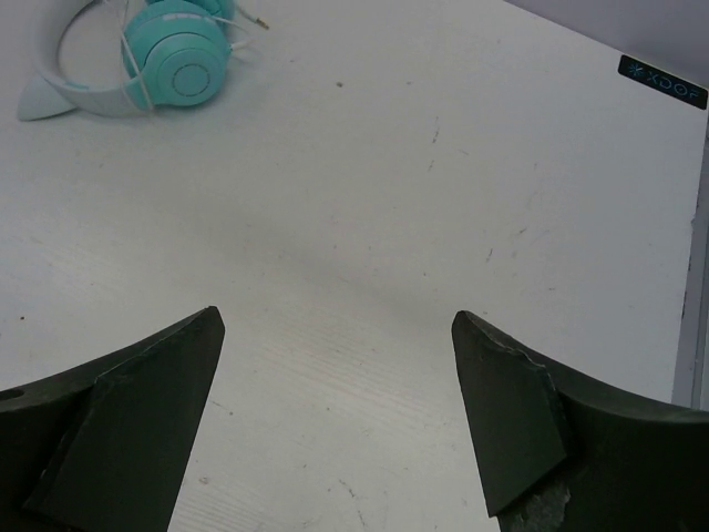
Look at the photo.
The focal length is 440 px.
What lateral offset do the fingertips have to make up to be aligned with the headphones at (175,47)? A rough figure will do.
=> Left 14cm
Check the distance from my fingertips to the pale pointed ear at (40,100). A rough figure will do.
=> 40cm
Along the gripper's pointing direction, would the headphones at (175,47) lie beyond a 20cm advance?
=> Yes
